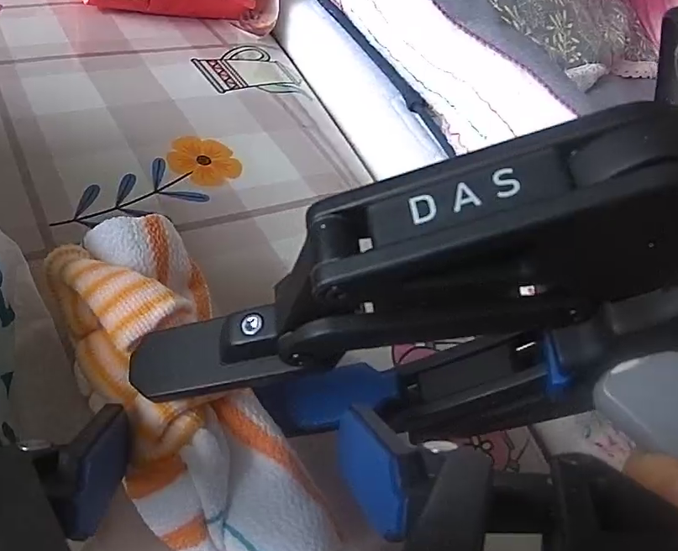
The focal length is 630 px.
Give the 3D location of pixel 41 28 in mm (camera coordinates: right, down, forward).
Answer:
(-178, -153, 335)

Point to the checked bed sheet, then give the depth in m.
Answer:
[81,102], 0.297 m

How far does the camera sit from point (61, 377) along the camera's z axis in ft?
0.619

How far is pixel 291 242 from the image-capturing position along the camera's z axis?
0.279 meters

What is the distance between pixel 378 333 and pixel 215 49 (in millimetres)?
299

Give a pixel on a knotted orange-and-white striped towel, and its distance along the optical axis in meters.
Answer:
(139, 320), 0.167 meters

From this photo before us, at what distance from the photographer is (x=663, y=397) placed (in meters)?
0.132

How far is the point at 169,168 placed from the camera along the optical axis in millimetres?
285

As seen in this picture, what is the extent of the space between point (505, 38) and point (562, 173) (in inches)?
10.97

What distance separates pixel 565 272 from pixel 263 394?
10.2cm

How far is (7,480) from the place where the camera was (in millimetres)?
81

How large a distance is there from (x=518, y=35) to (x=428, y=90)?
0.235 feet

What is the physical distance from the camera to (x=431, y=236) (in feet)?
0.373

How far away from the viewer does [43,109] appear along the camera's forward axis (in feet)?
0.929

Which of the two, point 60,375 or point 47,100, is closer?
point 60,375

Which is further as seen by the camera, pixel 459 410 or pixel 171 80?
pixel 171 80

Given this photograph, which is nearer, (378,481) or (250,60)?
(378,481)

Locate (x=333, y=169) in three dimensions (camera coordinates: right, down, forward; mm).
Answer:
(-2, -55, 326)

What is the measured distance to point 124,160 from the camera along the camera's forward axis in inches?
10.92
